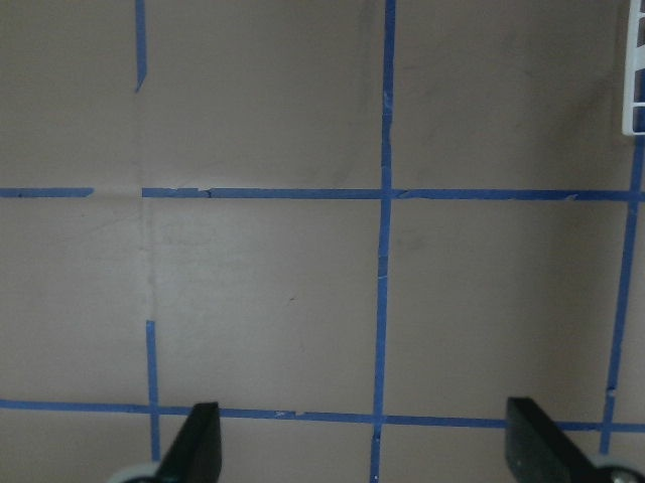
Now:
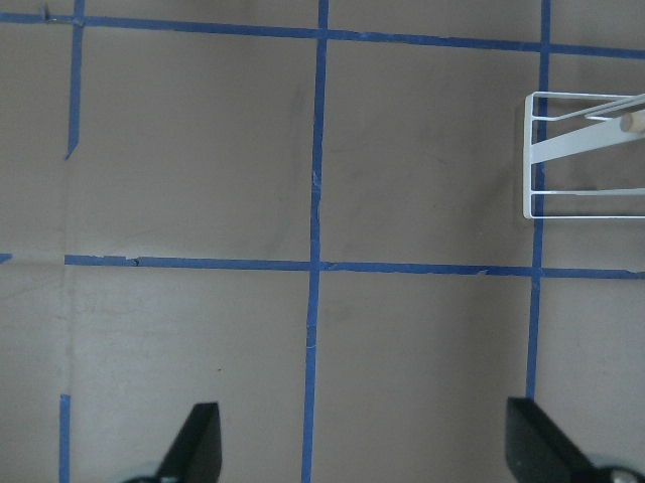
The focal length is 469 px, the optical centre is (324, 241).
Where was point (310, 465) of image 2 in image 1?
[384, 393]
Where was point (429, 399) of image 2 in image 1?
[508, 332]
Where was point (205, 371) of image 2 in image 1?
[278, 300]
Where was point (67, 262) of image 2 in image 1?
[144, 194]
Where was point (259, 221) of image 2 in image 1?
[328, 148]
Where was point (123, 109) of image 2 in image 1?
[187, 36]
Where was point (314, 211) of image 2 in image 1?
[385, 136]
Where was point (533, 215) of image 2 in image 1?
[635, 131]
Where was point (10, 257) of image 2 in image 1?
[92, 190]
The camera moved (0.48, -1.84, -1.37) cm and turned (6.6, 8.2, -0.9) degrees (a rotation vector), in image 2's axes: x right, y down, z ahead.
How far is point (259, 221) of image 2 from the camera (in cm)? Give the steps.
In image 1: (328, 148)
Lens distortion: small
With the camera's turn undone = (328, 148) rotated by (-6.6, -8.2, 0.9) degrees = (262, 202)
Shift in y = 202 - 221 = -19 px
Pixels from centre = 202 - 241 = -39 px
Depth = (focal length * move down - pixels from centre * move ahead) / shift = (469 * (-1.84) - (-39) * (-1.37)) / (-19) = (-862.96 - 53.43) / (-19) = -916.39 / (-19) = 48.2 cm
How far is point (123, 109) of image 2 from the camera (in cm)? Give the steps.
In image 1: (187, 36)
Lens distortion: small
With the camera's turn undone = (187, 36) rotated by (-6.6, -8.2, 0.9) degrees = (121, 86)
Shift in y = 86 - 109 = -23 px
Pixels from centre = 86 - 241 = -155 px
Depth = (focal length * move down - pixels from centre * move ahead) / shift = (469 * (-1.84) - (-155) * (-1.37)) / (-23) = (-862.96 - 212.35) / (-23) = -1075.31 / (-23) = 46.8 cm
